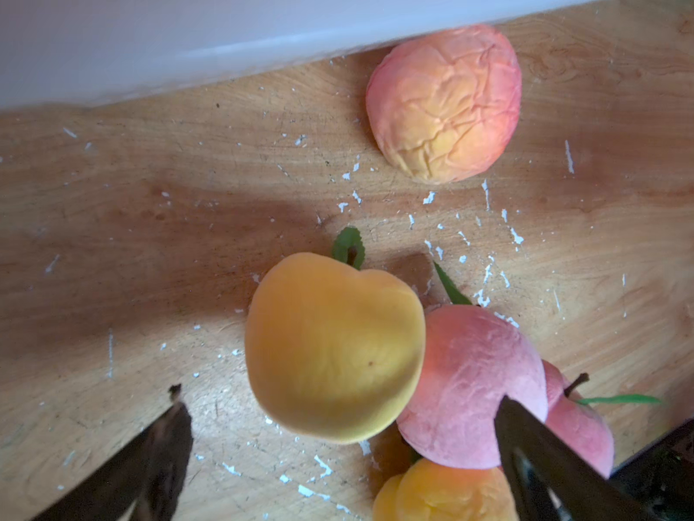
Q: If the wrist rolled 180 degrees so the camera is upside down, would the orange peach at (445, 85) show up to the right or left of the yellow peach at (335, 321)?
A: left
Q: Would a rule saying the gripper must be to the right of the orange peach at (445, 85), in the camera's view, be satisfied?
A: no
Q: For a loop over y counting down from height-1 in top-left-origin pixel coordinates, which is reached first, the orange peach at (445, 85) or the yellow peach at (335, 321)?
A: the yellow peach
